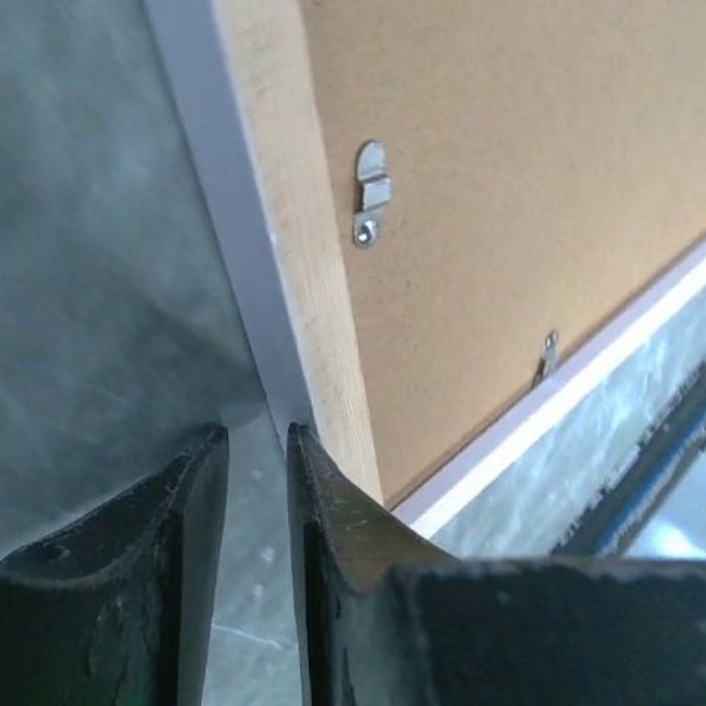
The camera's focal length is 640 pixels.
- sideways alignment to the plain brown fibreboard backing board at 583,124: 9.3 centimeters to the right
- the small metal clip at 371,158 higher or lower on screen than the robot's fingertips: higher
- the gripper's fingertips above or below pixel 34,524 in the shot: above
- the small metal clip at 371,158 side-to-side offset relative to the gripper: 2.5 centimeters to the right
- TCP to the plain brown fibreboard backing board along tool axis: 8.8 centimeters
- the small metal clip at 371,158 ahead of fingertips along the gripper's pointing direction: 4.1 centimeters
